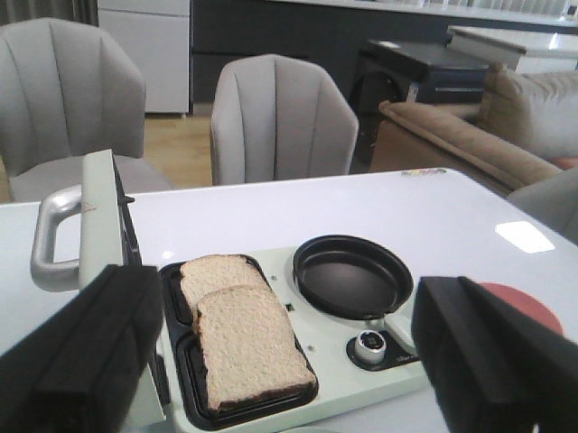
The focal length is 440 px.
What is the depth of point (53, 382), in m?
0.07
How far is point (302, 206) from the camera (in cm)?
89.8
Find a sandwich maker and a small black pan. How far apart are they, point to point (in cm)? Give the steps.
Sandwich maker: pixel (358, 347), depth ≈ 49.2 cm
Small black pan: pixel (348, 275), depth ≈ 62.8 cm
Gap in the image plane ≈ 5.6 cm
Depth gap = 62.8 − 49.2 = 13.6 cm
Distance = √(gap in the image plane² + depth gap²) = √(5.6² + 13.6²) = 14.7 cm
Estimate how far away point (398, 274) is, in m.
0.62
